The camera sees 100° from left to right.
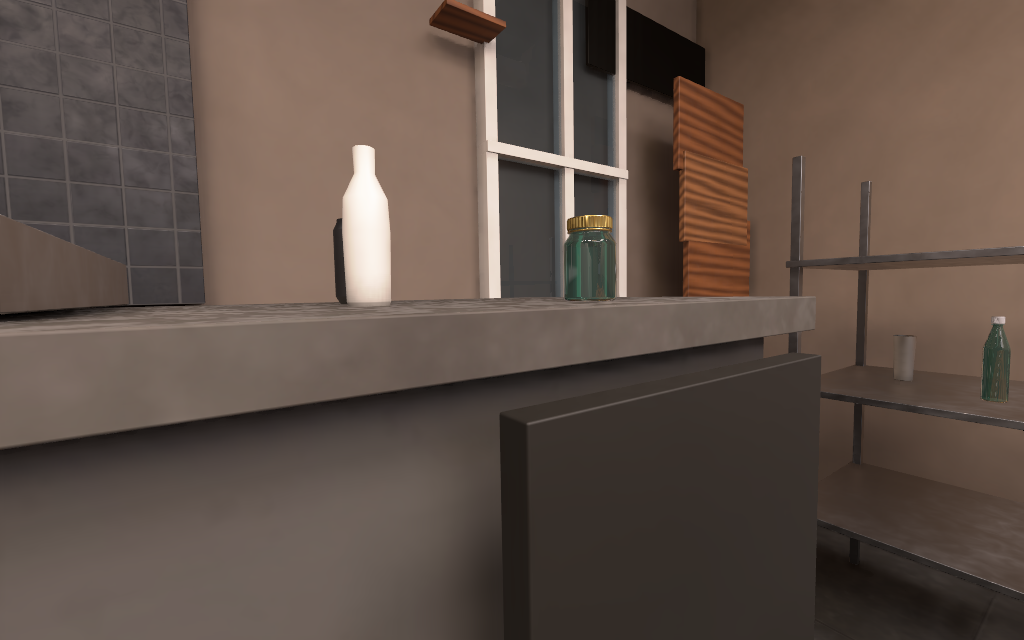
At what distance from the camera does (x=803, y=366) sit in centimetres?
44.6

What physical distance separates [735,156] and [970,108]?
77.1 centimetres

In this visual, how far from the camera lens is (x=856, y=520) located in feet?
3.823

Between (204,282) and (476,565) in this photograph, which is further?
(204,282)

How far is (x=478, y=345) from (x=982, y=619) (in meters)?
1.933

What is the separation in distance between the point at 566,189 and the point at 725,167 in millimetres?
812

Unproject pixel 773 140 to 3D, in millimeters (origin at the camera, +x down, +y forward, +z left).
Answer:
(-854, 2069, -1245)

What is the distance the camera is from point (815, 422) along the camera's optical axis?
469mm

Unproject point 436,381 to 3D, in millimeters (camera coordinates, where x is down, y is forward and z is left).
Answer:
(42, 298, 52)

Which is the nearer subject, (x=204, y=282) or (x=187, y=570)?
(x=187, y=570)

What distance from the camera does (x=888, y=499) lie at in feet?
4.189

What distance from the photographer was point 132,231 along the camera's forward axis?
1004mm

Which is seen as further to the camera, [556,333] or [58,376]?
[556,333]

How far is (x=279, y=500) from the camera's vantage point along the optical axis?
29.1 centimetres

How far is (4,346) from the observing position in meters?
0.183

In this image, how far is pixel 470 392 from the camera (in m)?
0.372

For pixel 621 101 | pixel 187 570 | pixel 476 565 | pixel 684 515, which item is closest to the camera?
pixel 187 570

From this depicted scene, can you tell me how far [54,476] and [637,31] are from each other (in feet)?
7.948

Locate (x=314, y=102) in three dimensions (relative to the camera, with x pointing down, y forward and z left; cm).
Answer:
(-64.7, 129.4, 58.8)

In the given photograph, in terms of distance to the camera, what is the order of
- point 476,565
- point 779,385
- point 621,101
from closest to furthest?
point 476,565 → point 779,385 → point 621,101

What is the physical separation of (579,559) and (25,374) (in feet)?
0.964

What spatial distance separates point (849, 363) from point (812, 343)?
0.160 meters

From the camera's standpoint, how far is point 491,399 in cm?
38.4
